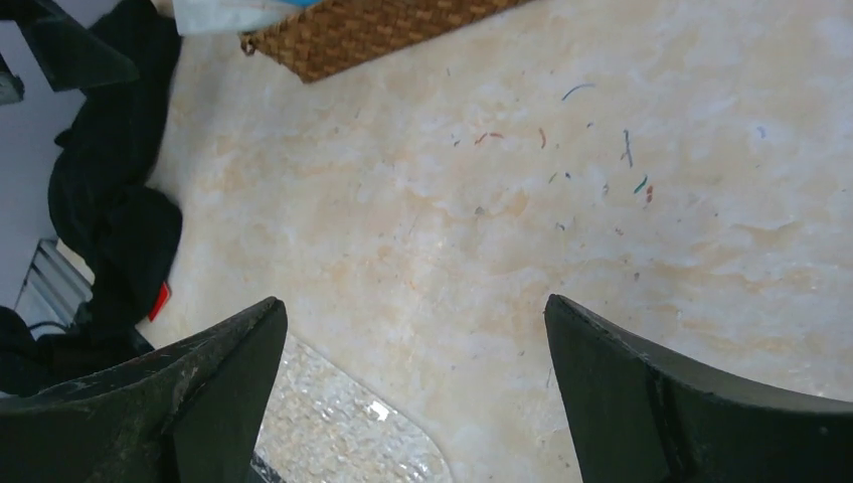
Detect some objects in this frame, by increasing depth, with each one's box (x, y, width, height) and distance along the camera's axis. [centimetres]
1. speckled cutting board: [255, 334, 198, 149], 35.1 cm
2. brown wicker basket: [240, 0, 290, 83], 35.6 cm
3. black cloth: [48, 0, 134, 342], 49.3 cm

